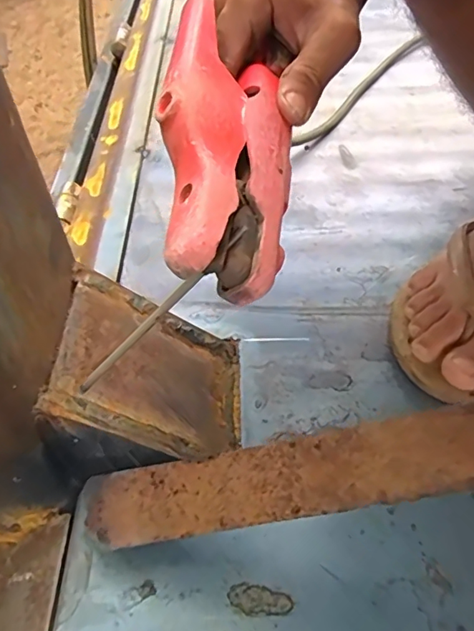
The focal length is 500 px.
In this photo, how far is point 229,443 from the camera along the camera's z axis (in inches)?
13.52

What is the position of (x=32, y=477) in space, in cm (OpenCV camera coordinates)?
(-11.1, 8.8, 27.6)

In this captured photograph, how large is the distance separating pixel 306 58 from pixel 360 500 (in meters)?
0.22

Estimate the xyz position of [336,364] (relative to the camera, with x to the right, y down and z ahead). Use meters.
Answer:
(0.075, 0.037, 0.380)

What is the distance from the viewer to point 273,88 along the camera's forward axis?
10.20 inches

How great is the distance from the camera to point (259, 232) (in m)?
0.22

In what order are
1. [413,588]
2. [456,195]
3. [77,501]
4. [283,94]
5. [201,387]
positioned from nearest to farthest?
[283,94] < [413,588] < [77,501] < [201,387] < [456,195]

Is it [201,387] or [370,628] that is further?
[201,387]

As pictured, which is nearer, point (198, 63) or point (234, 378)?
point (198, 63)

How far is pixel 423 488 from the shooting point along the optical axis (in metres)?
0.18

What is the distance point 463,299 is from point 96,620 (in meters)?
0.31

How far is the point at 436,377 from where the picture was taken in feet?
1.15

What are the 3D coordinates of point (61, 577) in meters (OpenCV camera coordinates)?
(-0.099, 0.148, 0.288)

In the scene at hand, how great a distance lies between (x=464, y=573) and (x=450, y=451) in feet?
0.51

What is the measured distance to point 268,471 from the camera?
0.23 meters

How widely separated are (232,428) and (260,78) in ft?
0.74

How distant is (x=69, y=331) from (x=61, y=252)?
0.05 m

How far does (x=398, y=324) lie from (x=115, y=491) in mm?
234

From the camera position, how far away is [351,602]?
278 mm

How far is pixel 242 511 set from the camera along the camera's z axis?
0.23 m

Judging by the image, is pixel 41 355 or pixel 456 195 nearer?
pixel 41 355

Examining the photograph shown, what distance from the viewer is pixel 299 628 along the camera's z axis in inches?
10.68

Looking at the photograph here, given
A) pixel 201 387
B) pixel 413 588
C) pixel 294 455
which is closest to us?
pixel 294 455
